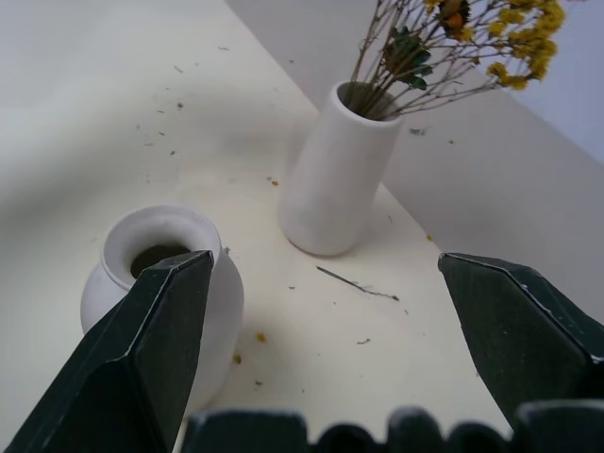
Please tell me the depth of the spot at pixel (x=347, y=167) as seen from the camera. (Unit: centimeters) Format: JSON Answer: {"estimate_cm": 26.7}
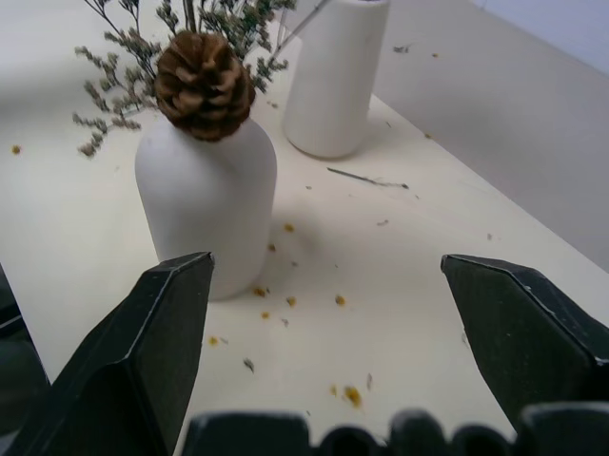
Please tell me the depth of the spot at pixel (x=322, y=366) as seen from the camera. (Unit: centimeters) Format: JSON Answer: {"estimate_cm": 24.0}
